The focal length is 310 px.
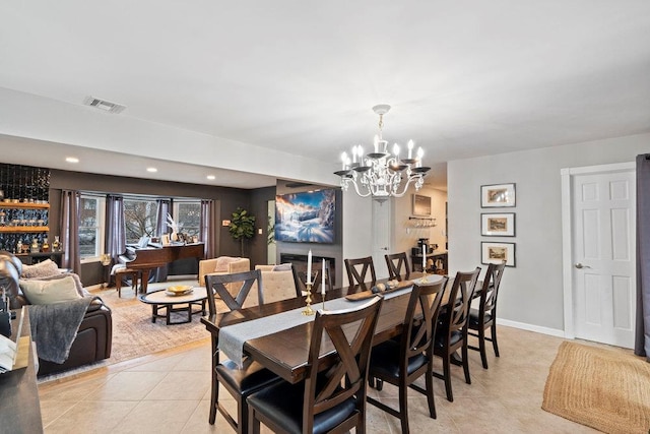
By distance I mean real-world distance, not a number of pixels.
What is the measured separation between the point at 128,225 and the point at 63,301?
18.1 ft

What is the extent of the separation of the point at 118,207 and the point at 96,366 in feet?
16.9

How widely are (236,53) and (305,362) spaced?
5.94 ft

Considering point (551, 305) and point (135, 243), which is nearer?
point (551, 305)

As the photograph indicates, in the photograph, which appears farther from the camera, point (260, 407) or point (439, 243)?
point (439, 243)

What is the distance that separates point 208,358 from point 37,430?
255 centimetres

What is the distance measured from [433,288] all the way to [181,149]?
2930mm

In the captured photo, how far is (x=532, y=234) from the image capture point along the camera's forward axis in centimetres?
425

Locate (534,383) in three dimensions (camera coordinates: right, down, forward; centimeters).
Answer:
(192, 153, 281)

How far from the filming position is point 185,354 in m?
3.38

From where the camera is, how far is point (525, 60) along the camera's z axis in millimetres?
1963

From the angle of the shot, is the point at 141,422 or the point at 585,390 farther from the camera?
the point at 585,390

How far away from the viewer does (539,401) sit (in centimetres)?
253

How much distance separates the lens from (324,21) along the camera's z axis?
5.21 feet

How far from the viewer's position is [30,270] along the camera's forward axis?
412 cm

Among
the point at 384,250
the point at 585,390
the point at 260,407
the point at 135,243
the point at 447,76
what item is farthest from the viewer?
the point at 135,243

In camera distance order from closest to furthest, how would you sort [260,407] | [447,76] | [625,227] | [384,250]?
[260,407]
[447,76]
[625,227]
[384,250]

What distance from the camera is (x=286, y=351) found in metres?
1.61

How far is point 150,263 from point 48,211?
87.5 inches

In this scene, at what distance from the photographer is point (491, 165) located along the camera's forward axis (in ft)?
15.1

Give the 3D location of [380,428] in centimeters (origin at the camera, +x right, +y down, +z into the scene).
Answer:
(40, 151, 219)

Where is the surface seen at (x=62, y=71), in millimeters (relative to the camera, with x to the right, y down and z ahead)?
(-1818, -1006, 2123)

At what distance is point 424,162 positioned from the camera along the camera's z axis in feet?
16.3
